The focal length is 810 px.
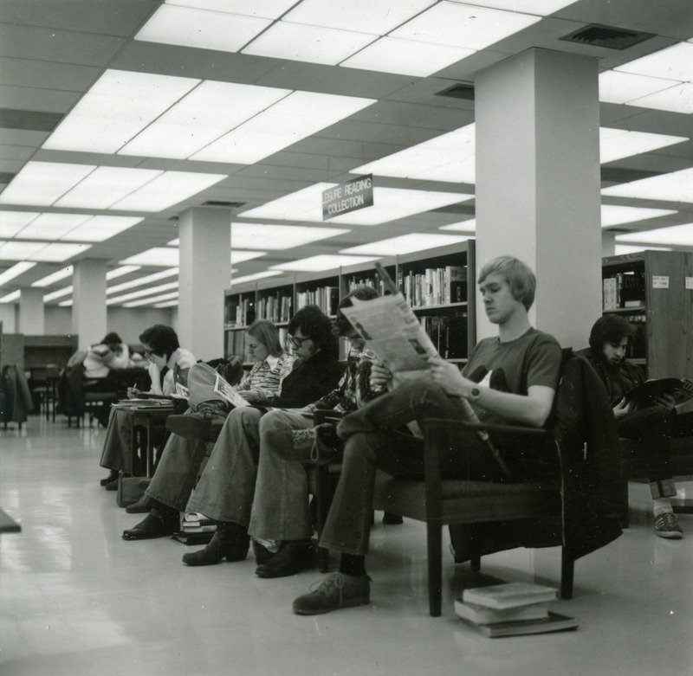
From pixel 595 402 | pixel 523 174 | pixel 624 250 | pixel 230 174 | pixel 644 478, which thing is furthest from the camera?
pixel 624 250

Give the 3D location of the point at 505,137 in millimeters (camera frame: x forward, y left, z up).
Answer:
(4996, -977, 1236)

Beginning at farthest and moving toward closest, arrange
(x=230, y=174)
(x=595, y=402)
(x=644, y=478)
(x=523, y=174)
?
(x=230, y=174) → (x=523, y=174) → (x=644, y=478) → (x=595, y=402)

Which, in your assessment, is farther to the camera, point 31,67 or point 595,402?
point 31,67

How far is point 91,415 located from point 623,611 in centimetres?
910

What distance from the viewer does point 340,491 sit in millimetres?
2574

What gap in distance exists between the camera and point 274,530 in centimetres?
303

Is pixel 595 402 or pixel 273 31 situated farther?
pixel 273 31

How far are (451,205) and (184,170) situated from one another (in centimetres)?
342

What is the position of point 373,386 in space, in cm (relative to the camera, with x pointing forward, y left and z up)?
(306, -10, -18)

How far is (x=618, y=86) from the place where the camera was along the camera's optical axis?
216 inches

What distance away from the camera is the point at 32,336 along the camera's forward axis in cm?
1348

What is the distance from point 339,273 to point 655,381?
10.2ft

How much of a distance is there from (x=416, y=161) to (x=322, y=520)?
4981 mm

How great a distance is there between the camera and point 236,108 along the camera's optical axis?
5.91 m

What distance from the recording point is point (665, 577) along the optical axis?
9.76 feet

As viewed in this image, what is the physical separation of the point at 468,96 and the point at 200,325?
17.3 ft

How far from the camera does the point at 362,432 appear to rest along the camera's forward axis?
8.61 feet

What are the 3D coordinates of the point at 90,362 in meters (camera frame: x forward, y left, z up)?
(10.03, 3.16, -0.30)

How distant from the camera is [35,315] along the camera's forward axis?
1923 centimetres

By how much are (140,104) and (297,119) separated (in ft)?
3.83

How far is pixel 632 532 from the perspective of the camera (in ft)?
12.6

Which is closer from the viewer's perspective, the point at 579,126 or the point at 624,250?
the point at 579,126
